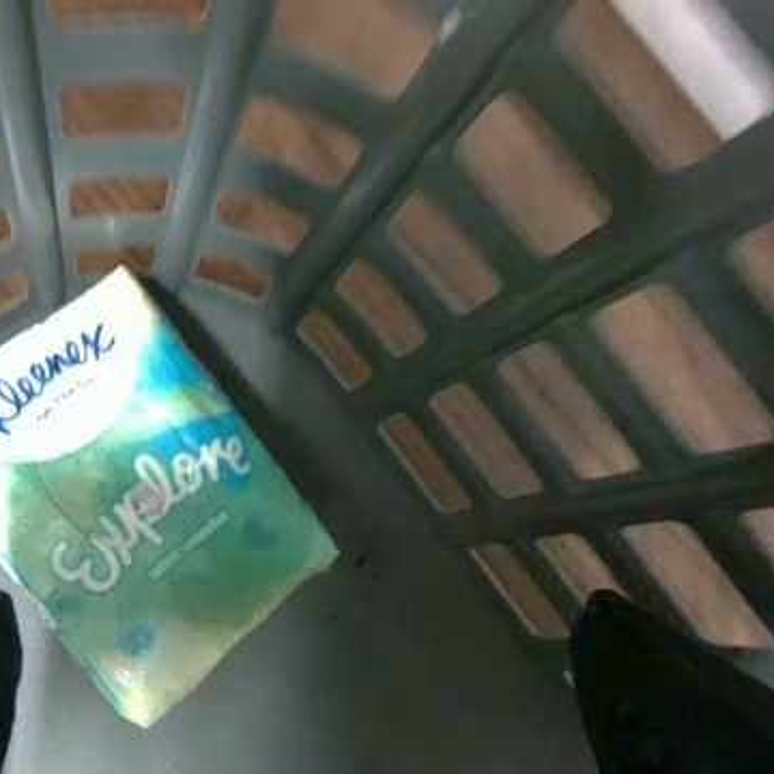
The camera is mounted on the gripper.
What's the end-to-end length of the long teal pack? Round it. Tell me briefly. I'd put the long teal pack at 3 inches.
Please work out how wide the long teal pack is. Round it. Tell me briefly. 2 inches or so.
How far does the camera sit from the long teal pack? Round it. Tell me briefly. Approximately 5 inches.
